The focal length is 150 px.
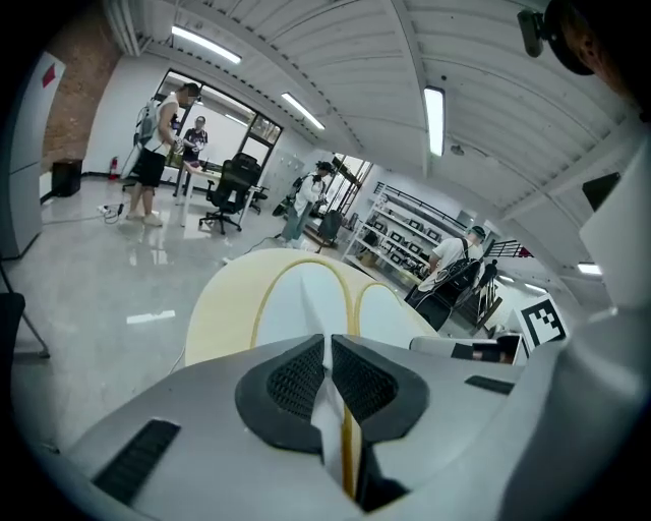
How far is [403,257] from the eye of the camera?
3.605 m

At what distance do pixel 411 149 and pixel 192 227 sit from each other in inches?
200.26

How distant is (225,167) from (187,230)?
1.194 metres

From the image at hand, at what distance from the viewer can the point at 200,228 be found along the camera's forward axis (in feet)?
7.470

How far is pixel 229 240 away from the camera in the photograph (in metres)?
2.419

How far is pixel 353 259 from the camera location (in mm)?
4179

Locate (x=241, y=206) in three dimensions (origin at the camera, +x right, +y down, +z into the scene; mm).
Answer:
(-1523, -944, 2425)

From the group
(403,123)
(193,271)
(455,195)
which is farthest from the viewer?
(455,195)

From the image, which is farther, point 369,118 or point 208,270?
point 369,118

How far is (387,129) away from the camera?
2.952 meters

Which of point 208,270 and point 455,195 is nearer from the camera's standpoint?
point 208,270

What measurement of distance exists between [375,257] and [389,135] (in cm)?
322.4

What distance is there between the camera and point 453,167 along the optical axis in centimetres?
279.7

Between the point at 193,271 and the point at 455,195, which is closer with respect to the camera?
the point at 193,271

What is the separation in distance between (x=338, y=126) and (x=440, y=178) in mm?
3238

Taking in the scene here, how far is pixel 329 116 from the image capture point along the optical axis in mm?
3190

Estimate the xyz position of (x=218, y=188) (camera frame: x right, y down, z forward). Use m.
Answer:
(-1.782, -1.150, 2.063)

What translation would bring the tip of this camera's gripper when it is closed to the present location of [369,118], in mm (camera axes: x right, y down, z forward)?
(954, -3391, 2729)

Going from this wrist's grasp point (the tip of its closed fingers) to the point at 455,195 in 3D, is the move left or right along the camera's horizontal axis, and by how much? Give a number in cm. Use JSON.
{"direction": "right", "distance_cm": 350.3}

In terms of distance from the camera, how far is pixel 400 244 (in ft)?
11.522

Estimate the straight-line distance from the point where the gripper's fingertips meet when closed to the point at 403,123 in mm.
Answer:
4054

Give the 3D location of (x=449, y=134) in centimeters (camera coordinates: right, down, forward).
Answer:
(223.6, -233.4, 196.7)

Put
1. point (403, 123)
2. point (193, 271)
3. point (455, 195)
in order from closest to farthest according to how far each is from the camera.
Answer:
point (193, 271), point (403, 123), point (455, 195)

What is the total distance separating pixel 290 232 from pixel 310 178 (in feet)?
4.025

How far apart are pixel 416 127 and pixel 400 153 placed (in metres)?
1.415

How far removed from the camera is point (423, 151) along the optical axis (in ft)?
8.621
